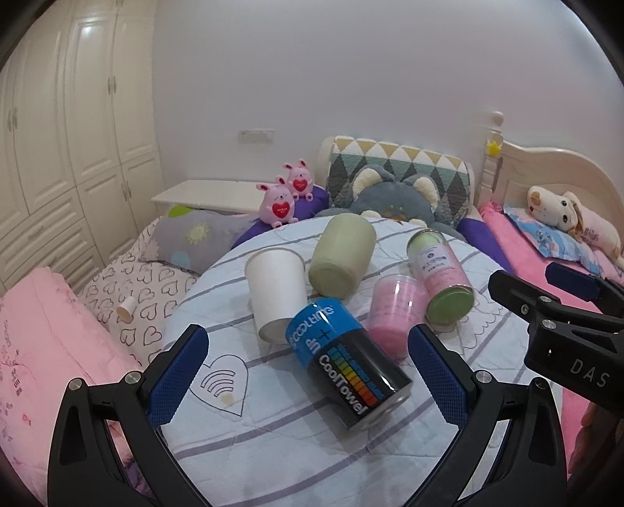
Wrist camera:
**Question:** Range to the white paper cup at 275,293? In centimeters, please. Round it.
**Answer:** 23

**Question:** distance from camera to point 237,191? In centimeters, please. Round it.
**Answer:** 131

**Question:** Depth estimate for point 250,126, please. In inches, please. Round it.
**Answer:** 49

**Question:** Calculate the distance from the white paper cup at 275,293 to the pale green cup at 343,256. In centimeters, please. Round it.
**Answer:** 9

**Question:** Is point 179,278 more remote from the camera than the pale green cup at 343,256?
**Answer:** yes

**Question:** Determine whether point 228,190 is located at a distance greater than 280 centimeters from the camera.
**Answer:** no

